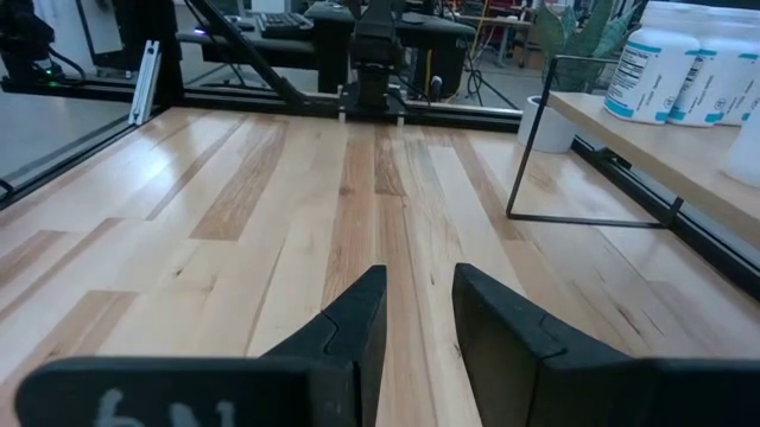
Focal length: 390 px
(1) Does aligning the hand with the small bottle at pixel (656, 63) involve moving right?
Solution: Yes.
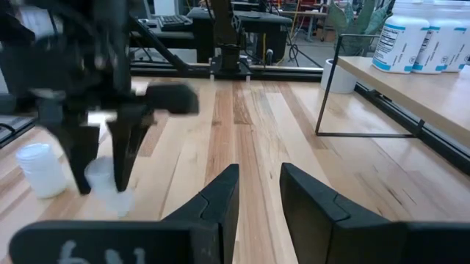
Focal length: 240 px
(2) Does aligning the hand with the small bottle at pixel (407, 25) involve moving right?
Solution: Yes.
